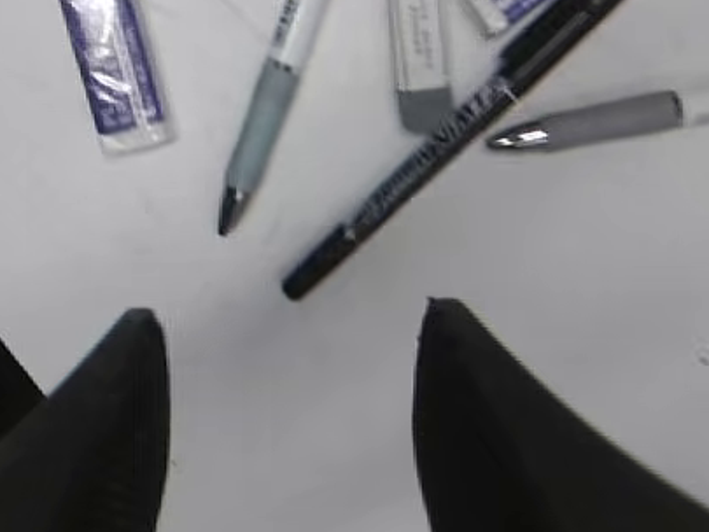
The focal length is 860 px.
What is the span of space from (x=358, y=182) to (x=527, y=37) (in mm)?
64

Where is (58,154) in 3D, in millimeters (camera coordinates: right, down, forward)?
(-88, -33, 249)

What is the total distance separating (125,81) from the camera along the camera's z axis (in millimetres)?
235

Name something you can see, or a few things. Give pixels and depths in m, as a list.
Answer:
- silver pen (685,109): 0.252 m
- black pen (466,128): 0.247 m
- blue-grey pen (308,0): 0.239 m

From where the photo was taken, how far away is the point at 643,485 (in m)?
0.081

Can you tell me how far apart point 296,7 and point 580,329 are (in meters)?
0.130

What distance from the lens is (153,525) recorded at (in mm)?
116

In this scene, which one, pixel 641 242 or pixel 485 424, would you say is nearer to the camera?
pixel 485 424

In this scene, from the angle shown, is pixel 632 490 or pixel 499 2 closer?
pixel 632 490

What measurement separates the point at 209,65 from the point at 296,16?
0.095 feet

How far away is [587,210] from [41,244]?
0.541 feet

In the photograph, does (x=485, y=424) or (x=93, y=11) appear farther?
(x=93, y=11)

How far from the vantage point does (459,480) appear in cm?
10.2

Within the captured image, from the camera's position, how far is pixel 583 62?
24.9 centimetres

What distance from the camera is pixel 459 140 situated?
24.8 cm

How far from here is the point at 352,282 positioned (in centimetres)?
26.4

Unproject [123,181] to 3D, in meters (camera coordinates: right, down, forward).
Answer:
(-0.069, -0.025, 0.252)

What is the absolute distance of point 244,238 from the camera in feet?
0.849
